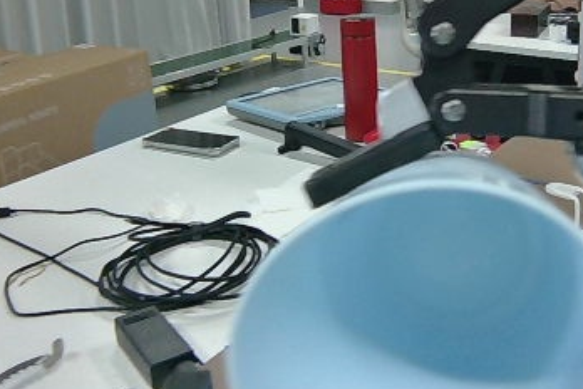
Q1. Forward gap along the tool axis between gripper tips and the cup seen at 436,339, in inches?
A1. Still 2.2 inches.

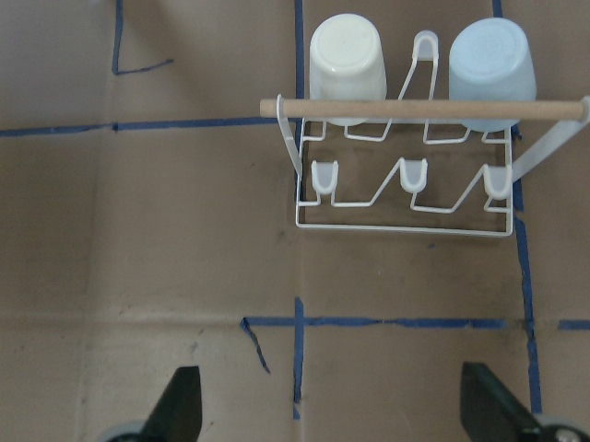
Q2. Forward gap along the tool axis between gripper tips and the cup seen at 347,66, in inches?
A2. Still 8.9 inches.

